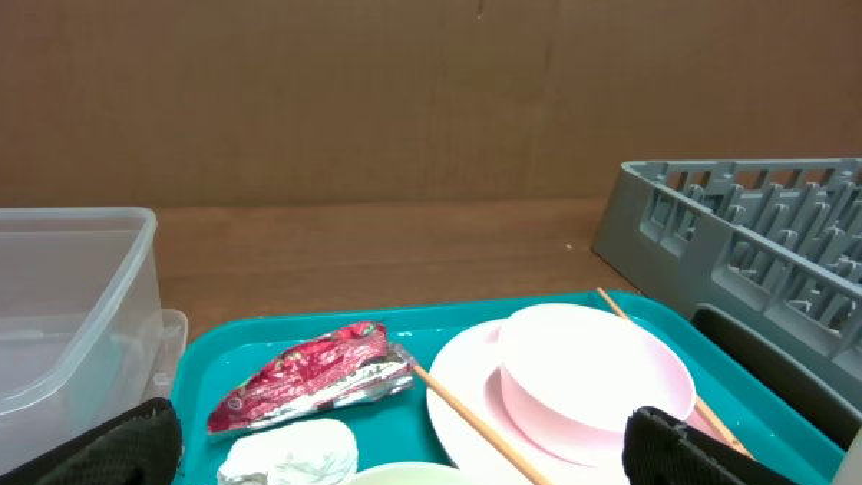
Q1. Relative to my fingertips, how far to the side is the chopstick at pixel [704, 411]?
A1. To be in line with the chopstick at pixel [704, 411], the fingertips should slide 19.6 centimeters right.

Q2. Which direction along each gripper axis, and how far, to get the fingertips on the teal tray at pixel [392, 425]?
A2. In the end effector's own frame, reaching the teal tray at pixel [392, 425] takes a move of 0.8 centimeters left, 15.7 centimeters down and 15.4 centimeters forward.

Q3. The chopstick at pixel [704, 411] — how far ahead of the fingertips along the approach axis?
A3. The along-axis distance from the fingertips to the chopstick at pixel [704, 411] works out to 15.7 centimeters.

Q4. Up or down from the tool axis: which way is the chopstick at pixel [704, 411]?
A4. In the gripper's own frame, the vertical direction toward the chopstick at pixel [704, 411] is down.

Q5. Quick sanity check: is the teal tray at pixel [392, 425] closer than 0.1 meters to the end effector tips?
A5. No.

